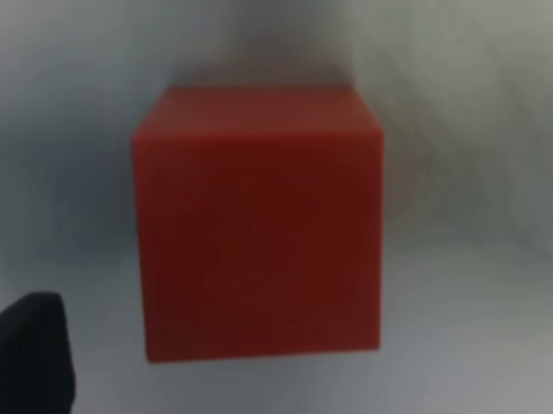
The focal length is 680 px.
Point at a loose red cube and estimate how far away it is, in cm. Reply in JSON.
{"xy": [256, 222], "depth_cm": 11.3}
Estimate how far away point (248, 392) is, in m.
0.16
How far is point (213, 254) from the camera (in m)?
0.11
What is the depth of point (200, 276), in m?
0.11
